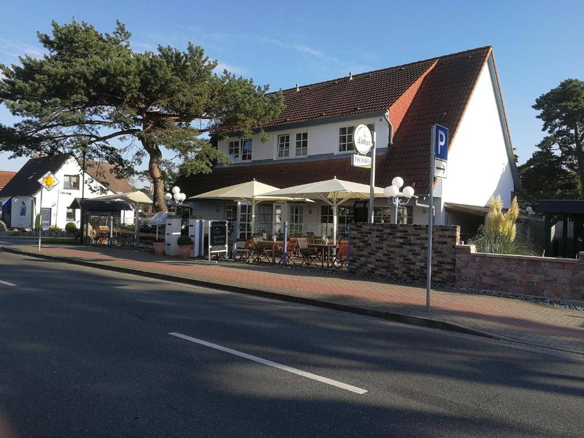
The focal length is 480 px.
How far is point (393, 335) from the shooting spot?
722cm

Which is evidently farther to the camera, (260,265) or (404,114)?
(404,114)

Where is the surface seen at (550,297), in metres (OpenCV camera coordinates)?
(5.35, 1.63, 9.95)

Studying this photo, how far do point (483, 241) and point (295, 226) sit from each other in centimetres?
900

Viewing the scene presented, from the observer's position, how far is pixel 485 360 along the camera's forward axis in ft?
19.8

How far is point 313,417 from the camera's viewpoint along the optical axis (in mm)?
4039

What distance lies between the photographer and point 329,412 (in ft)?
13.6

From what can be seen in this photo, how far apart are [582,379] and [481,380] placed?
1201 mm

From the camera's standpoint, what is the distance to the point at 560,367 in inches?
230

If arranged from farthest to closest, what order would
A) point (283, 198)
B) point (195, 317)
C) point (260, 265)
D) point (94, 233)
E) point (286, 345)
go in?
1. point (94, 233)
2. point (283, 198)
3. point (260, 265)
4. point (195, 317)
5. point (286, 345)

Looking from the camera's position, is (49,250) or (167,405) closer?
(167,405)

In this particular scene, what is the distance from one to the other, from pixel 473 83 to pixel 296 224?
8705 mm

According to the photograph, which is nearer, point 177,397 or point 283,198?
point 177,397

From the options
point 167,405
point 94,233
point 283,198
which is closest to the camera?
point 167,405

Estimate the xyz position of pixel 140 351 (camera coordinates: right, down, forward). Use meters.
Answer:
(-1.83, 1.59, 5.81)

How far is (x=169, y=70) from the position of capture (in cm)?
1920

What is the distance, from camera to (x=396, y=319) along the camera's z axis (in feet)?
27.2

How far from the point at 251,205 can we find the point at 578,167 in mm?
23746

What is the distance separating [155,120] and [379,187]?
36.8 feet

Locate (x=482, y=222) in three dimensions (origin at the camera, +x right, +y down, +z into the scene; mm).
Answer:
(8079, 133, 20453)

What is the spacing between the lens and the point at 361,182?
61.2ft

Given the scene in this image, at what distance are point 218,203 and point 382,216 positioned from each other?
9141mm

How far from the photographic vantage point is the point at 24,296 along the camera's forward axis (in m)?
9.26
